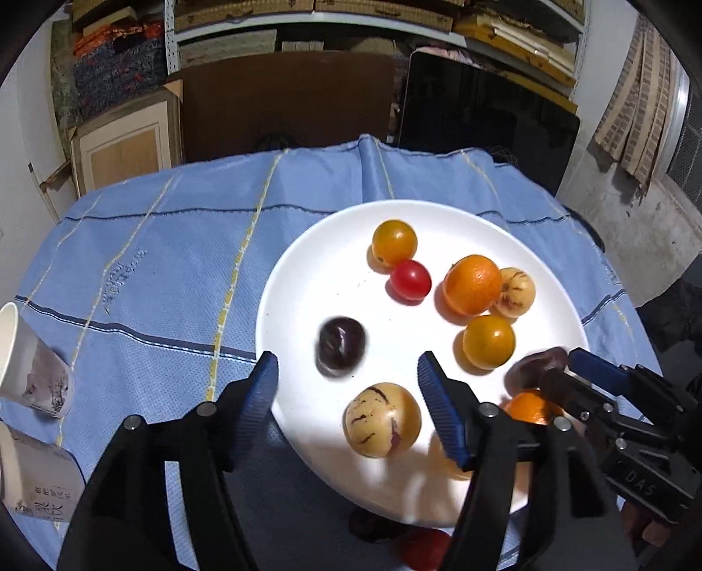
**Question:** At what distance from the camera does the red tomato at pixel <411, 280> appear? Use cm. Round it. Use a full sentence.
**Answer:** The z-distance from the camera to the red tomato at pixel <411, 280> is 19 cm.

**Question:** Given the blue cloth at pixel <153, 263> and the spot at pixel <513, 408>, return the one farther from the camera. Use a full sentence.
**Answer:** Of the pair the blue cloth at pixel <153, 263> and the spot at pixel <513, 408>, the one farther out is the blue cloth at pixel <153, 263>.

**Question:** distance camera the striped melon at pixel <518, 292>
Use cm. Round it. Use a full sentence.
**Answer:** The z-distance from the camera to the striped melon at pixel <518, 292> is 18 cm.

